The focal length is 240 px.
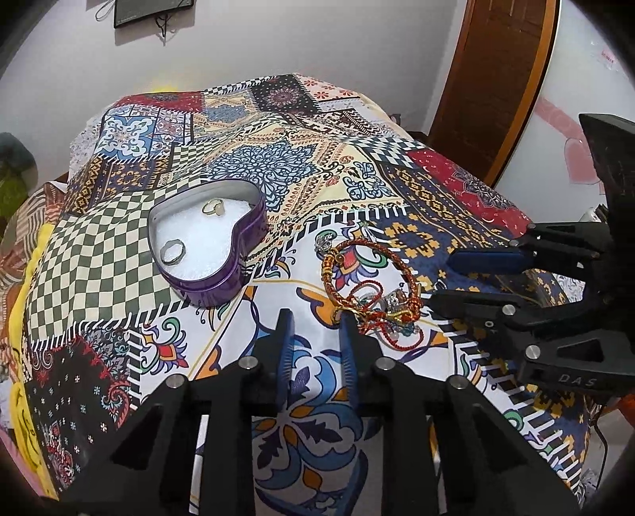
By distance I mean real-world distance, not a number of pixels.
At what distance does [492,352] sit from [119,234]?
1.017 ft

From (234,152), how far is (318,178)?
128mm

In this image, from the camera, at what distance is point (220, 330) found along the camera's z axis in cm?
14.6

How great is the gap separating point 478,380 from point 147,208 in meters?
0.31

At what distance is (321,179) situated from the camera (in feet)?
0.72

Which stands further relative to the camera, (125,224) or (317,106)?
(317,106)

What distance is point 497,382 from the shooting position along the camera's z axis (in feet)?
0.29

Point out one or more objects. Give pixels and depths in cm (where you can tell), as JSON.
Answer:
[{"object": "silver ring", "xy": [174, 251]}, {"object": "gold ring", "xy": [213, 207]}, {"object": "purple heart-shaped tin", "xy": [206, 254], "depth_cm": 15.6}, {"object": "red-and-gold braided bangle", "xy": [367, 274]}]

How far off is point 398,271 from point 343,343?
0.217 ft

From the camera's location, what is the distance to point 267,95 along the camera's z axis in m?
0.57

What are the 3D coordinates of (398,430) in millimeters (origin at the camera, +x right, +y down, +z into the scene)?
(21, 45, 48)

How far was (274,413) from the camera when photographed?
6.5 centimetres

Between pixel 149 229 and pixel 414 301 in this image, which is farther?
pixel 149 229

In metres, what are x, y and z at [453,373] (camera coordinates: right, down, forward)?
(0.067, 0.059, 0.098)

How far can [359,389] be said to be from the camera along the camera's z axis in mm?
68

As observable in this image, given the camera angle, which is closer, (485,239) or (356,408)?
(356,408)

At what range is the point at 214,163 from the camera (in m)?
0.25

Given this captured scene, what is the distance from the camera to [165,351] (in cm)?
13.1
